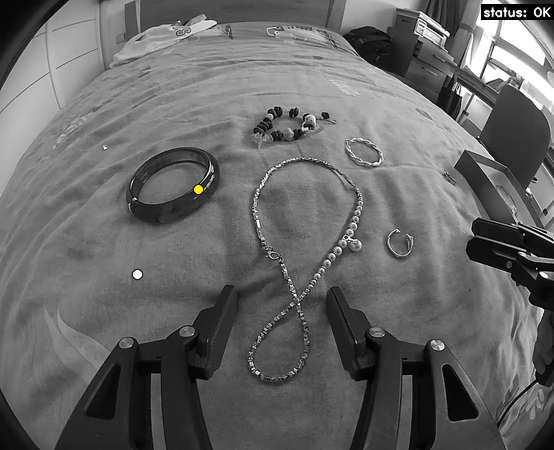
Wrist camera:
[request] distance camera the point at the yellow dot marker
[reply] 13.1 cm.
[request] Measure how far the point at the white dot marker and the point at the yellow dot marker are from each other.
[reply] 6.7 cm.
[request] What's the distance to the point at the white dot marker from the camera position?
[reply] 10.6 cm.
